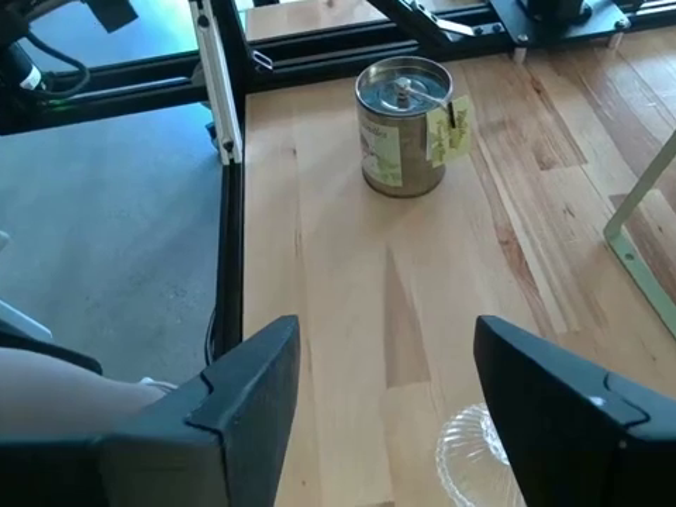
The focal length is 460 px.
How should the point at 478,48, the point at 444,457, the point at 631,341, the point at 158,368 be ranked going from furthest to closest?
1. the point at 158,368
2. the point at 478,48
3. the point at 631,341
4. the point at 444,457

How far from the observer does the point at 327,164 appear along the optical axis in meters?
0.442

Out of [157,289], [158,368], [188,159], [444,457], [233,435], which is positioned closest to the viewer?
[233,435]

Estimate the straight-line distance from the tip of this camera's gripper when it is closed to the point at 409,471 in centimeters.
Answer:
21.4

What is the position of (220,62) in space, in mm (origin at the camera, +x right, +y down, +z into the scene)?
(-114, -185, 446)

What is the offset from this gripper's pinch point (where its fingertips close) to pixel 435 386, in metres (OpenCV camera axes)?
(0.053, 0.073, 0.203)

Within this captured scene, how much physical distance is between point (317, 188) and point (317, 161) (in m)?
0.035

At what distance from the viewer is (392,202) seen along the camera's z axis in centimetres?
40.7

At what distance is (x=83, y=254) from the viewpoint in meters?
1.508

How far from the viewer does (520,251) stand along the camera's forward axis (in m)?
0.362

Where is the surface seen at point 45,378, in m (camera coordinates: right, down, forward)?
(-0.355, 0.151, 0.562)

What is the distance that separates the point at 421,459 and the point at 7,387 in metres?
0.507

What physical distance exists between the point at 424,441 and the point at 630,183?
284 mm

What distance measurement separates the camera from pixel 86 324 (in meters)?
1.352

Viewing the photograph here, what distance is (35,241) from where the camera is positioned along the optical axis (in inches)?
61.71

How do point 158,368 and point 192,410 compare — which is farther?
point 158,368

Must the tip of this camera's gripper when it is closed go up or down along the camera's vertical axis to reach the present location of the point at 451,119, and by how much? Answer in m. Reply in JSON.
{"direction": "up", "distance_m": 0.120}

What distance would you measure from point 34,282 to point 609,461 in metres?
1.727

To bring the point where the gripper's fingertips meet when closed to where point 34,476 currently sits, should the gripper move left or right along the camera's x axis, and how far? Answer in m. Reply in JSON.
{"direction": "left", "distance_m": 0.038}

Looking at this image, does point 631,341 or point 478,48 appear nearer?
point 631,341

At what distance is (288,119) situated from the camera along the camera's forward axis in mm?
487

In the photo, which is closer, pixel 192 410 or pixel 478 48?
pixel 192 410

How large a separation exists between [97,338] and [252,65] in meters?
1.111

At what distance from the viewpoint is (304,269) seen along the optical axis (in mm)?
378

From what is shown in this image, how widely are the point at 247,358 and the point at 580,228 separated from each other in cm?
36.0

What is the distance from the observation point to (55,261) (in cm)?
150.7

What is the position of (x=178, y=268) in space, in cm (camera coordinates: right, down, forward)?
(-49.2, 4.6, 142.6)
